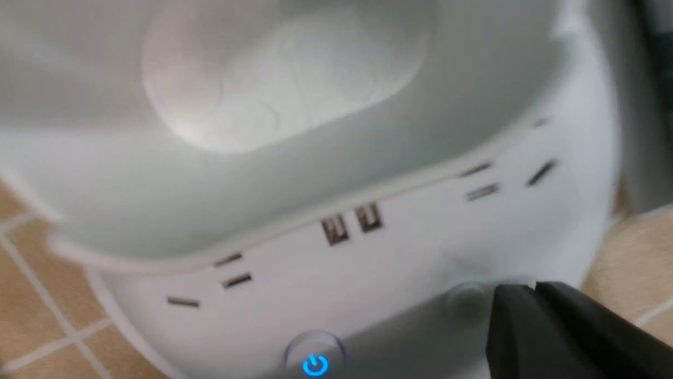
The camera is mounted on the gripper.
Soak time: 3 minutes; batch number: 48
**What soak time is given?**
The soak time given is 3 minutes.

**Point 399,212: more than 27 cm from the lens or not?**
no

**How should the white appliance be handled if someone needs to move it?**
Switch it off and unplug it if it has a cord, then lift it with a steady grip and keep it level.

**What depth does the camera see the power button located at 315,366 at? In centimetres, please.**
13.4

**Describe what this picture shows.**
A blurry close-up looks down on a white plastic appliance with a hollow basin, dark markings and a glowing blue symbol, standing on a tan tiled surface.

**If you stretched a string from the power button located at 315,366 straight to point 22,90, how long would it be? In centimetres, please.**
9.7

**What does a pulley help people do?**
A pulley helps people lift or move loads by changing the direction of a pulling force or reducing the effort needed.

